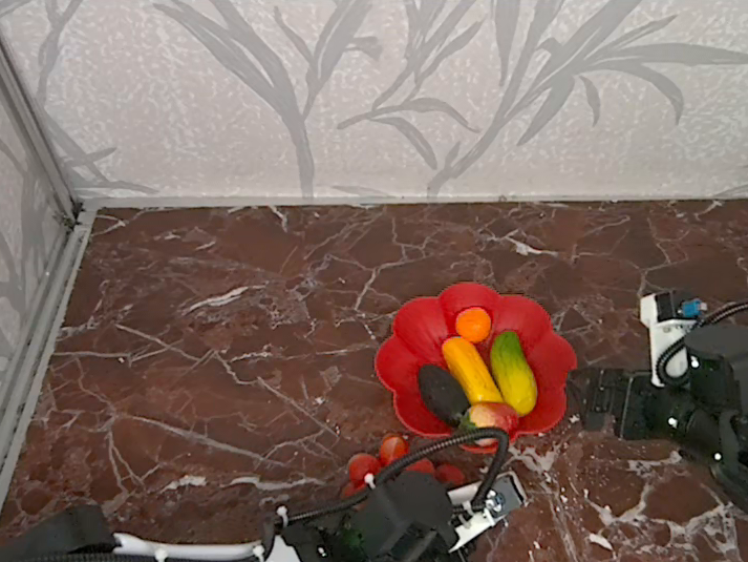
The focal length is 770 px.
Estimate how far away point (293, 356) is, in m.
1.058
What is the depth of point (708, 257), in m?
1.185
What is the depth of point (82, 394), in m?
1.023
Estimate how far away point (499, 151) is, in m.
1.212
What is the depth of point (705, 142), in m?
1.208
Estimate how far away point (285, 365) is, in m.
1.045
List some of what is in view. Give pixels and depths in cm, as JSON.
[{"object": "small fake orange", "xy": [473, 324], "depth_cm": 104.5}, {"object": "dark fake avocado", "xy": [442, 394], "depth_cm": 96.9}, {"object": "yellow fake squash", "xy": [478, 382], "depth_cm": 98.0}, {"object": "red flower-shaped fruit bowl", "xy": [421, 327], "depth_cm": 106.2}]
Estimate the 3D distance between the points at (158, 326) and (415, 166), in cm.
46.2
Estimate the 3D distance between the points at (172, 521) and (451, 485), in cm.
35.3
